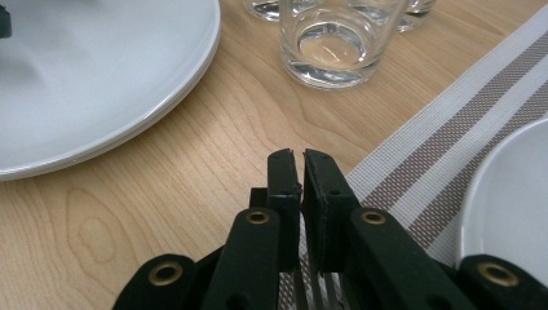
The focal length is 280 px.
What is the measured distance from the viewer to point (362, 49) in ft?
0.542

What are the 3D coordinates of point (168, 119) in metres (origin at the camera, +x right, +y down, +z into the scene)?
(-0.059, -0.021, 0.160)

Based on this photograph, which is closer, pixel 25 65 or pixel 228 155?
pixel 228 155

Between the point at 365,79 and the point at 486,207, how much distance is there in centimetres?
9.3

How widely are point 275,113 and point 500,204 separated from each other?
117 mm

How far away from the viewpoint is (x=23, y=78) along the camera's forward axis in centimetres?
16.7

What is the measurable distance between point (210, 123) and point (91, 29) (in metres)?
0.116

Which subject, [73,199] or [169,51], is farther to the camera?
[169,51]

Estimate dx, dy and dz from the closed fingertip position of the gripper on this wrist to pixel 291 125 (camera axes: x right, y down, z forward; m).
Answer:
(0.002, -0.025, 0.045)

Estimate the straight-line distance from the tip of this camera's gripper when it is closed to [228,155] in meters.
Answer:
0.049

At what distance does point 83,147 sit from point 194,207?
5.5cm

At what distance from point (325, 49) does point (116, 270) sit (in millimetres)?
159

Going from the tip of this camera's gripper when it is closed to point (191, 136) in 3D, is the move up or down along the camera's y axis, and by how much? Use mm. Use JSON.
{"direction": "up", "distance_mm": 19}

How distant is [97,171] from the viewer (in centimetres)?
14.4

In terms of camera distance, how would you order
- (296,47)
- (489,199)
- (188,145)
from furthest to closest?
(296,47) → (188,145) → (489,199)

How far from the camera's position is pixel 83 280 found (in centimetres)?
11.8

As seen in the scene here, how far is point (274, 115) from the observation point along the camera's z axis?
0.162 meters

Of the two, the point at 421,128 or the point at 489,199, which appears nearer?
the point at 489,199

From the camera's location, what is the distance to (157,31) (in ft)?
0.611

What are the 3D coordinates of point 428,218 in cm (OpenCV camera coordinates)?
(7.3, 3.0, 13.1)

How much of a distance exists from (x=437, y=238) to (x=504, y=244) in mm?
26

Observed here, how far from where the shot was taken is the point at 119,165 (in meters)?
0.145

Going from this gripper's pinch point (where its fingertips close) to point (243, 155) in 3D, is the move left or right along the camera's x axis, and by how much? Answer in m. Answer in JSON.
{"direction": "left", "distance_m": 0.024}

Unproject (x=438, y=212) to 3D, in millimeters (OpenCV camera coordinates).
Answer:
(79, 27, 132)

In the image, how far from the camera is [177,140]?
0.153m

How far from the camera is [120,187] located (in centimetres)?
13.9

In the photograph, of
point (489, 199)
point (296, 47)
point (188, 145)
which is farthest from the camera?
point (296, 47)
